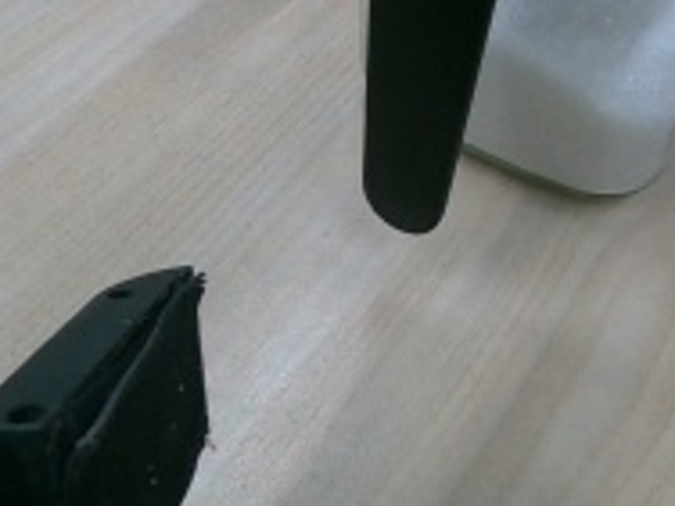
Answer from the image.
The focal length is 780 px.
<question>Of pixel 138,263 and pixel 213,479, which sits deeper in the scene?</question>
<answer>pixel 138,263</answer>
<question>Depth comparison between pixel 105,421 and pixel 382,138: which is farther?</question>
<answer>pixel 382,138</answer>
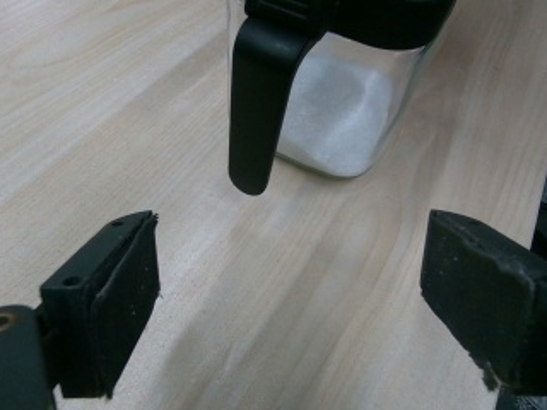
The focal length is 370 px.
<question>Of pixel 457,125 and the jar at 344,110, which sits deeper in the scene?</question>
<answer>pixel 457,125</answer>
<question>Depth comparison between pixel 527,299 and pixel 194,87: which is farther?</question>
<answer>pixel 194,87</answer>
